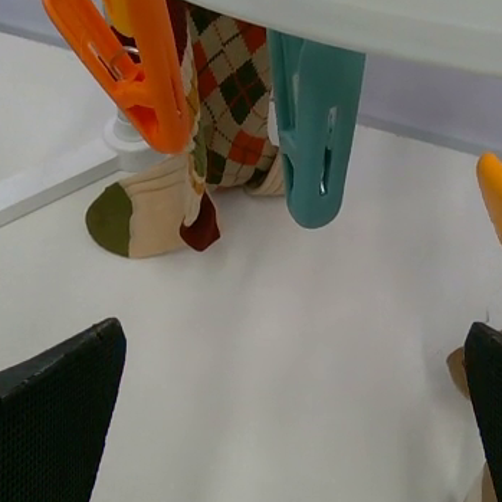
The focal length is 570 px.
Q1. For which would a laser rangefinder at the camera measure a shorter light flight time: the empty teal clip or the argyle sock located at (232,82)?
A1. The empty teal clip.

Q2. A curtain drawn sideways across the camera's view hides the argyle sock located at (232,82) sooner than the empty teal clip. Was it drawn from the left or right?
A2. Left.

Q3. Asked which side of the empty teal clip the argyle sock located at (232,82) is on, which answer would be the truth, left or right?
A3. Left.

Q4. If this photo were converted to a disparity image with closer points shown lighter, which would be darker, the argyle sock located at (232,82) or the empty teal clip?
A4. The argyle sock.

